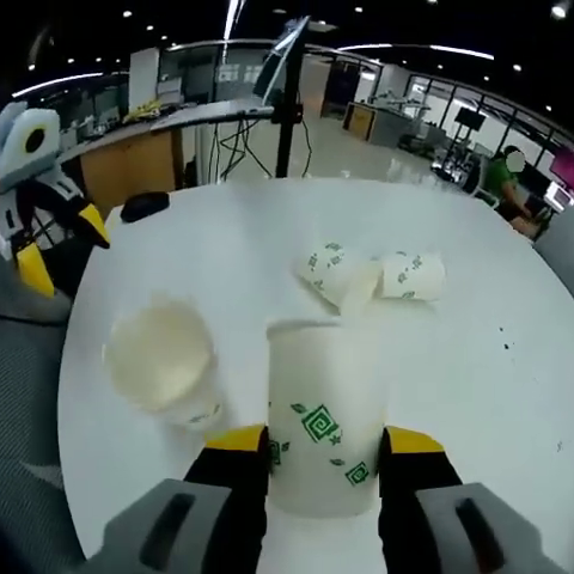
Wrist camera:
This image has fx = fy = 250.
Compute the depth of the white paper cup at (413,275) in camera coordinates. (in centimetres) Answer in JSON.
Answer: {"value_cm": 28.6}
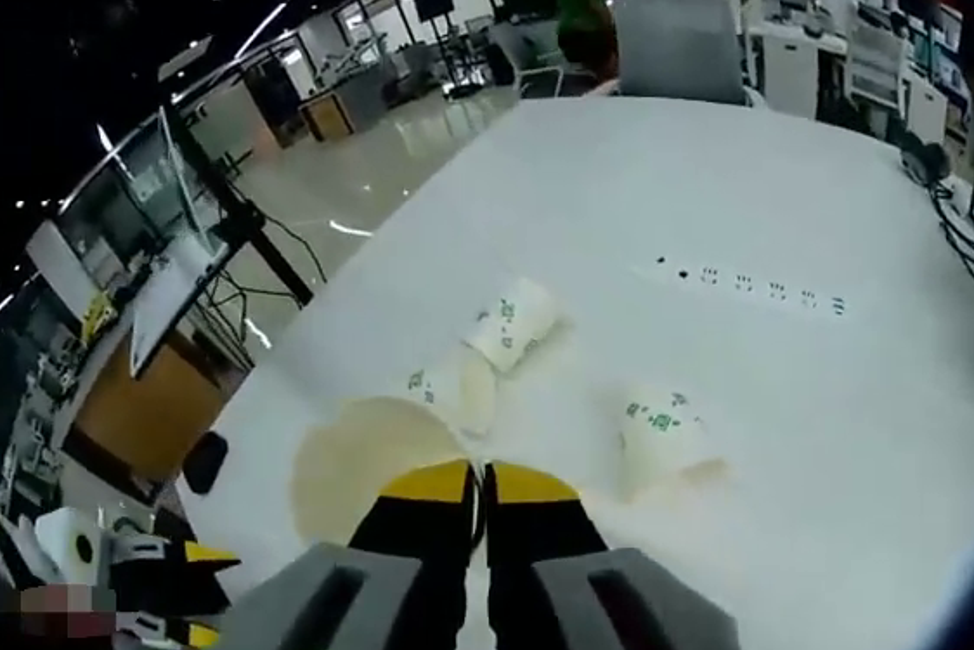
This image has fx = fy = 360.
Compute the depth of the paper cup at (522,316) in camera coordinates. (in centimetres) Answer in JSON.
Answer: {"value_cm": 32.4}
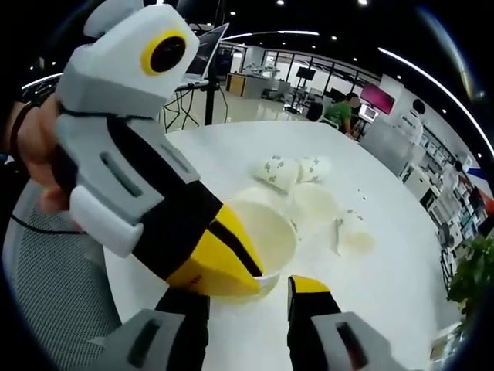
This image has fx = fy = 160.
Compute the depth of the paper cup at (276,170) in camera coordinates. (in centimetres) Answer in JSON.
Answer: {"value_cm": 30.2}
